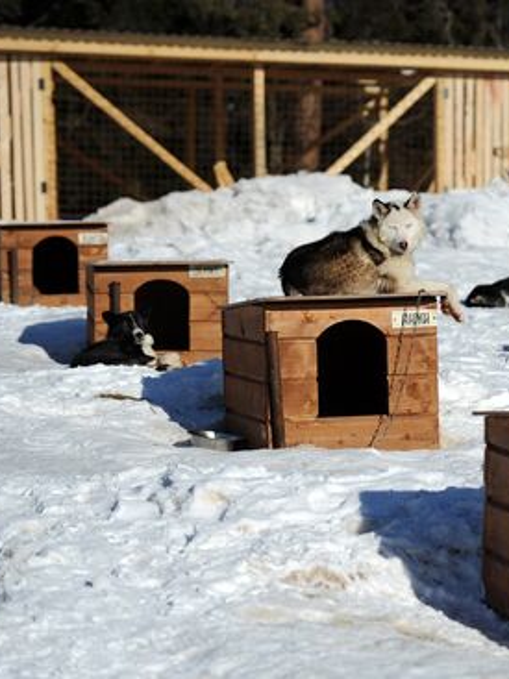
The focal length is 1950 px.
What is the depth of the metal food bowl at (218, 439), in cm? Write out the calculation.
Endpoints: (190, 436), (241, 443)
True span ≈ 28.5 cm
Apparent span = √((241 - 190)² + (443 - 436)²) = 51 px
Depth = focal length × true span / apparent span = 1950 × 28.5 / 51 = 1089.7 cm
